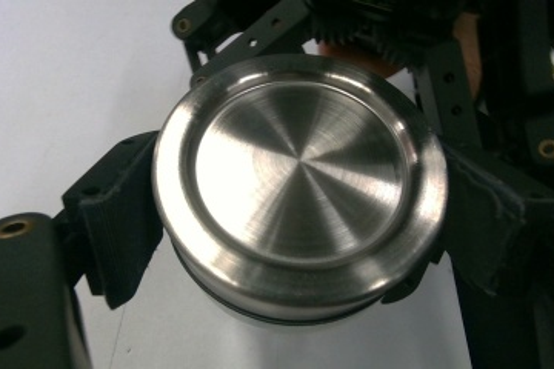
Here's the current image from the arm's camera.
The camera is separated from the steel lid at column 300, row 176 by 8.1 cm.
To fit around the steel lid at column 300, row 176, the fingers should spread 6.9 cm.
